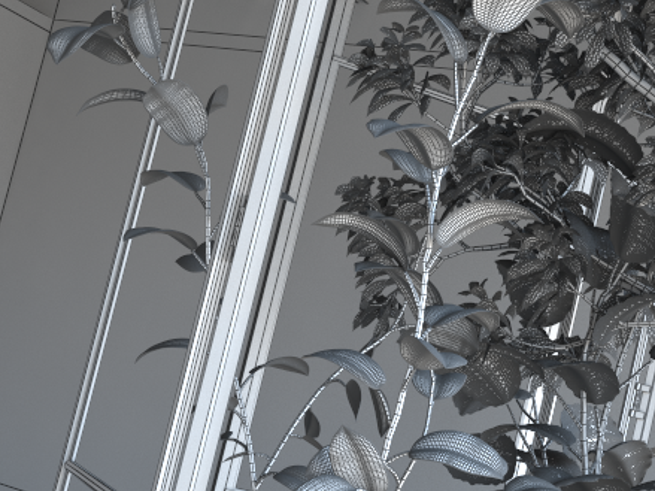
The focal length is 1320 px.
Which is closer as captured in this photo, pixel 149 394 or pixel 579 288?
pixel 579 288

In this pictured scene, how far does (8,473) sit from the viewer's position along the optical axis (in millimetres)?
9695

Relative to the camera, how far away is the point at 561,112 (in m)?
1.85

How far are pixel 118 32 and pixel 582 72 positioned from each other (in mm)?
1189

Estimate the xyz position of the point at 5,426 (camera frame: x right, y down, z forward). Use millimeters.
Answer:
(-2400, 1345, 9810)

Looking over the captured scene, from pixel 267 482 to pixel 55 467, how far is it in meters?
1.78

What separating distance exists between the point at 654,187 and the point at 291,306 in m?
6.83

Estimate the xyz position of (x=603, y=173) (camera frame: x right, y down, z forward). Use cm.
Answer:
(66, -17, 318)

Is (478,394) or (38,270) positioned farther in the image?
(38,270)

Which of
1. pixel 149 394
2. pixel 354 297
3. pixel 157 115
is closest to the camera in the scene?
pixel 157 115

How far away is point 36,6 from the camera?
10.6 metres

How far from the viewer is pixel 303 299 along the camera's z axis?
8850mm

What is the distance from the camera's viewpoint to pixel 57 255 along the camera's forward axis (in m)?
9.94

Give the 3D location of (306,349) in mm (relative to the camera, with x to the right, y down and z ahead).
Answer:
(-138, 694, 8752)

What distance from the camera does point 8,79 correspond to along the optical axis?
10.2m

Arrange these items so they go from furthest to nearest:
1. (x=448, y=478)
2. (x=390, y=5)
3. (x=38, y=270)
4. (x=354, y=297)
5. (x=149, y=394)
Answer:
(x=38, y=270), (x=149, y=394), (x=354, y=297), (x=448, y=478), (x=390, y=5)

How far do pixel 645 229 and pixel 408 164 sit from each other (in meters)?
0.93

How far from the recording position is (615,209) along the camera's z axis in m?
2.72

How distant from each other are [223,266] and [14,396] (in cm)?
807

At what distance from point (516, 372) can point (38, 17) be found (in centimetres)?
818

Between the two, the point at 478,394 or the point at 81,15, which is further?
the point at 81,15

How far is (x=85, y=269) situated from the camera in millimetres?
9782

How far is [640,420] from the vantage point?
13.7ft
